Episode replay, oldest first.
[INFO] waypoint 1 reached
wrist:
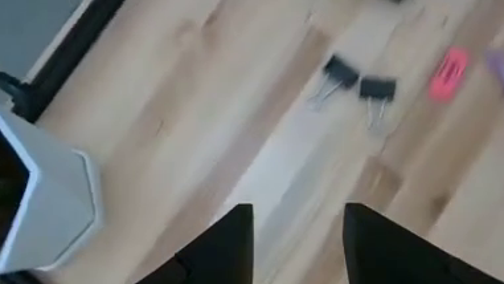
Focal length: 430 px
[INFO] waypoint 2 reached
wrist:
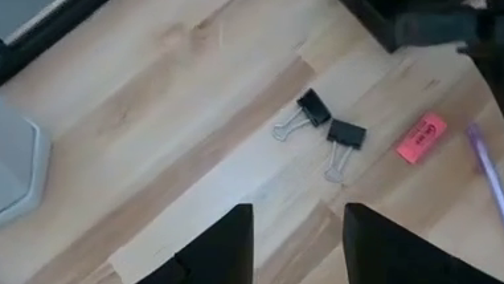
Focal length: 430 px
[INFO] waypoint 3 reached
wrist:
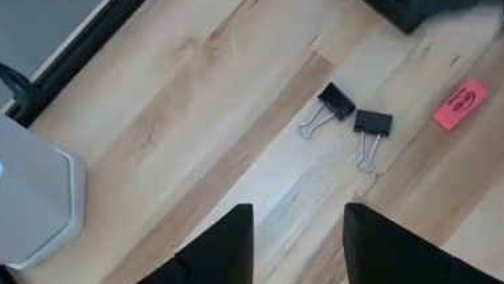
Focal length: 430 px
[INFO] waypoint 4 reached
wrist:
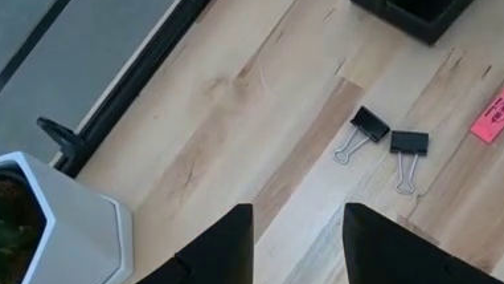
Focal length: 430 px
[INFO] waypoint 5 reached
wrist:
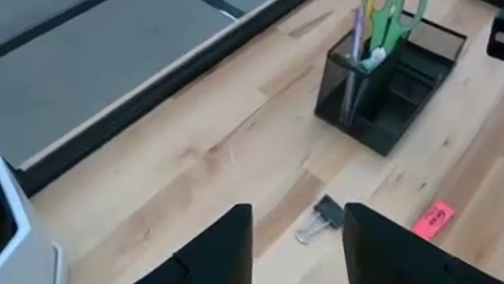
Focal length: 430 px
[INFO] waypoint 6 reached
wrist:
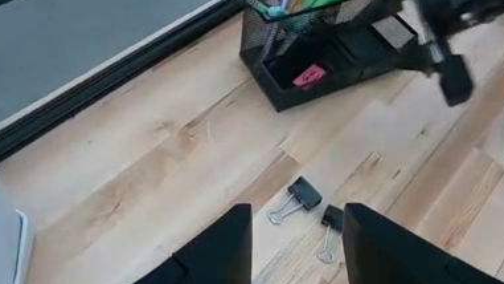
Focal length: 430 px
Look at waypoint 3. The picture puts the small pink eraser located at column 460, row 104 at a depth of 38.9 cm.
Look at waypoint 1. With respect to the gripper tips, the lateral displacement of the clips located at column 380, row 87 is 10.5 cm to the right.
